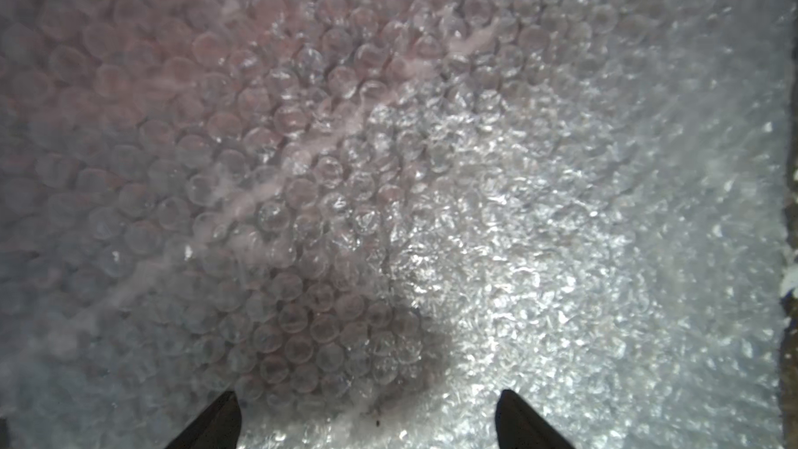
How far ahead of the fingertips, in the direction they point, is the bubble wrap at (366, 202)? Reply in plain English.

Only counting the approach direction, the bubble wrap at (366, 202) is forward of the fingertip plane by 0.034 m.

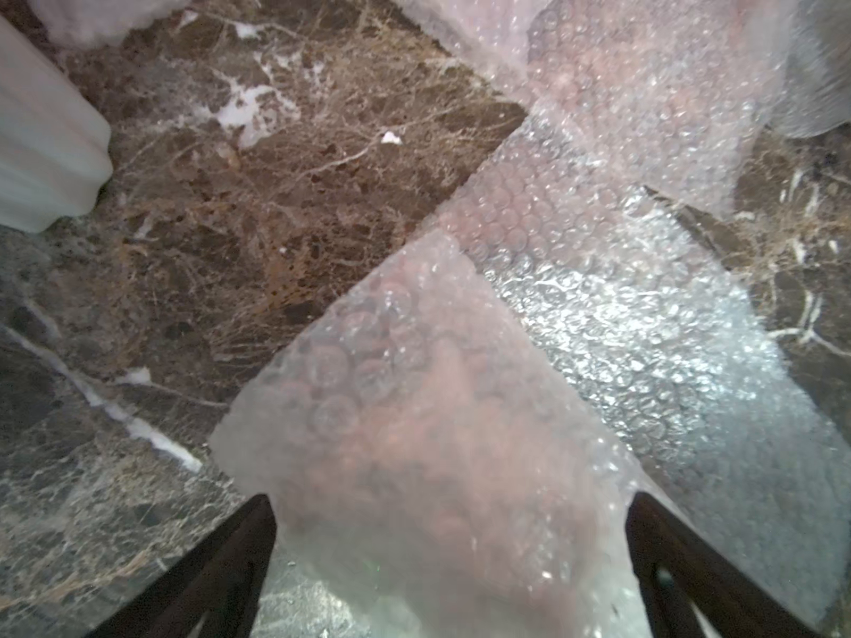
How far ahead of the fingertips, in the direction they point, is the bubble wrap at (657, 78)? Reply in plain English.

Only counting the approach direction, the bubble wrap at (657, 78) is forward of the fingertip plane by 0.175 m.

